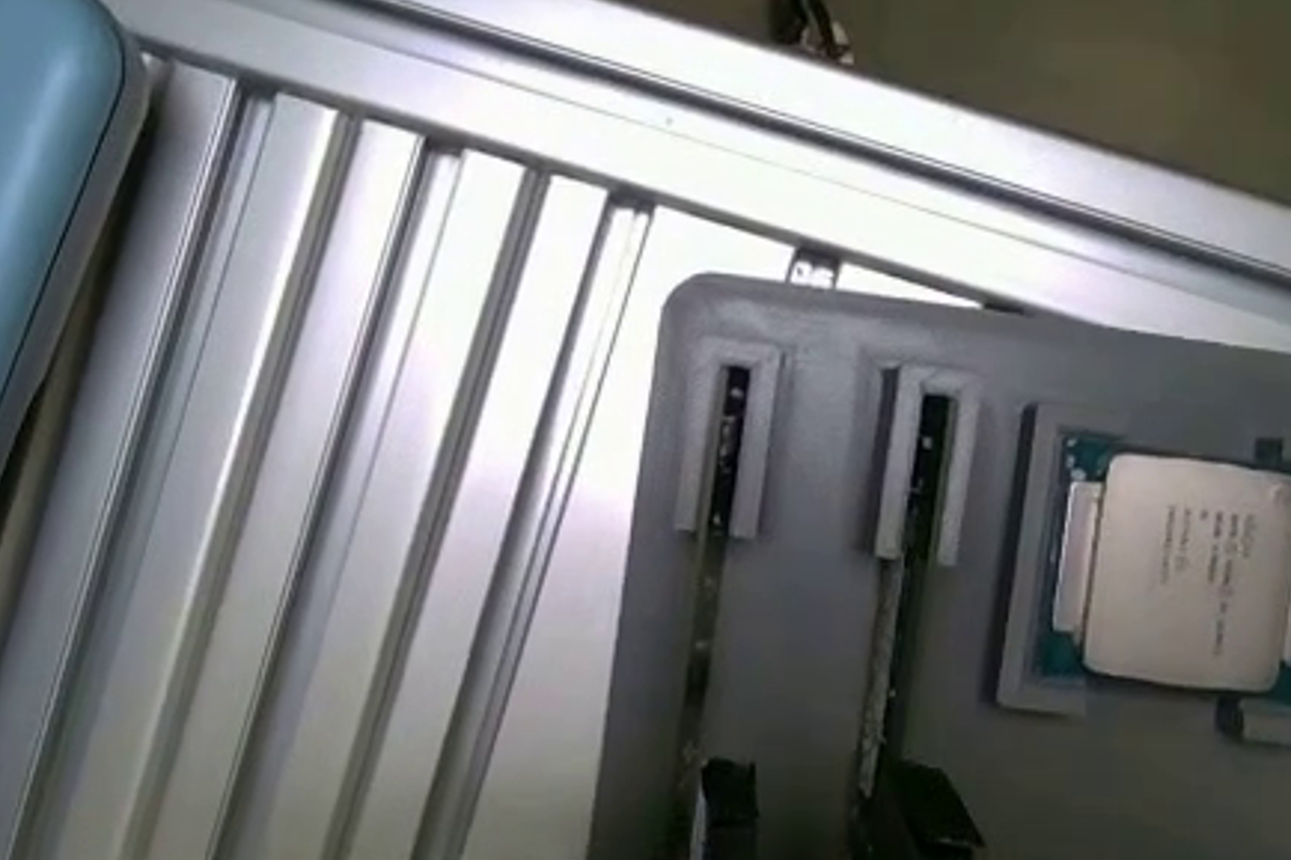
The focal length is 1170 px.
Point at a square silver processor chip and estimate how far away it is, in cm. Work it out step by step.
Location: (1197, 537)
Edge pixels: (1177, 686), (1205, 462)
Span in the image = sqrt((1205 - 1177)**2 + (686 - 462)**2) = 226 px
Physical span ~ 4.2 cm
Distance = focal length * physical span / span in the image = 1170 * 4.2 / 226 = 21.7 cm
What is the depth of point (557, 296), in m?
0.240
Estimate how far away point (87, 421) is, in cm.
23.9
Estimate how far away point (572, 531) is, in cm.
24.0
